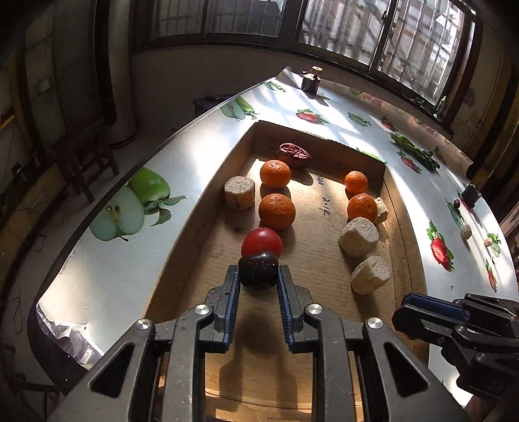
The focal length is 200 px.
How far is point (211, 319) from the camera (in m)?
0.075
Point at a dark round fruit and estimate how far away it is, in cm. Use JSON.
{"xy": [259, 270], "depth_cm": 11.5}
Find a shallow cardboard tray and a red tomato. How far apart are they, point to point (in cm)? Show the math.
Shallow cardboard tray: pixel (208, 198), depth ~ 16.2 cm
Red tomato: pixel (261, 242), depth ~ 14.4 cm
Gap across the image ~ 5.6 cm
Depth gap = 16.2 - 14.4 = 1.8 cm
Straight-line distance = sqrt(gap across the image**2 + depth gap**2) = sqrt(5.6**2 + 1.8**2) = 5.9 cm
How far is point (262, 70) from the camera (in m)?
1.083
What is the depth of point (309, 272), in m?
0.162
